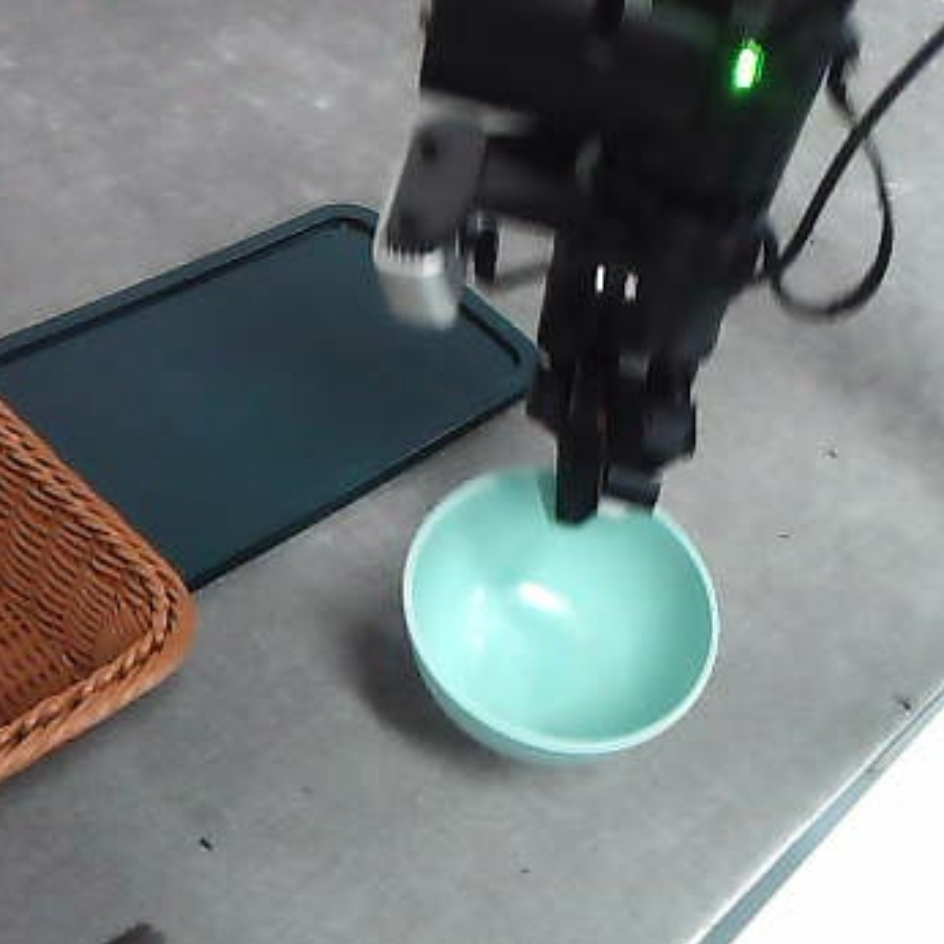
Input: Please tell me the depth of the tray as seen from the camera. Tell me briefly.
Output: Close to 60.3 cm.
Input: Please tell me the depth of the wicker basket as seen from the camera. Tell me briefly.
Output: Close to 46.9 cm.
Input: Please tell me the depth of the bowl as seen from the camera. Tell me briefly.
Output: Close to 53.0 cm.
Input: Quick check: width of the bowl? Tell me briefly.
Output: Best guess: 12.8 cm.
Input: Please compute the straight-line distance between the wicker basket at (91, 587) and the tray at (227, 383). Tell me briefly.
Output: Around 17.2 cm, point to point.
